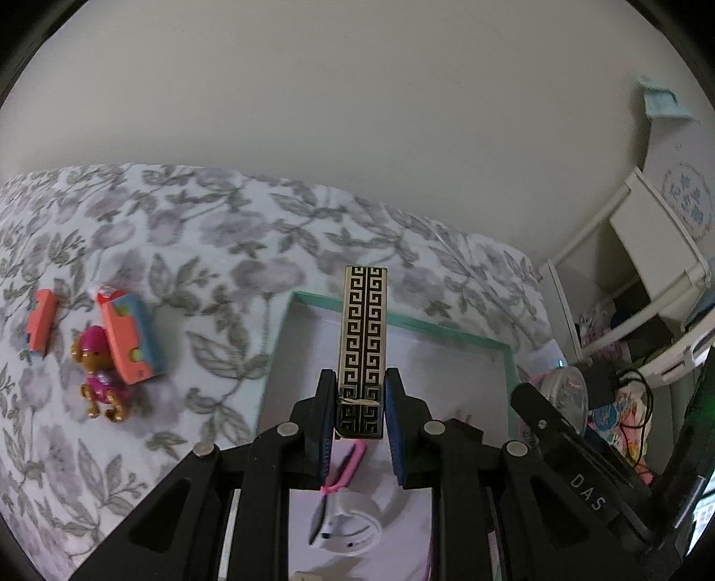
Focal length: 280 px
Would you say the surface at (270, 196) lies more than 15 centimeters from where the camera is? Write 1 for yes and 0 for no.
1
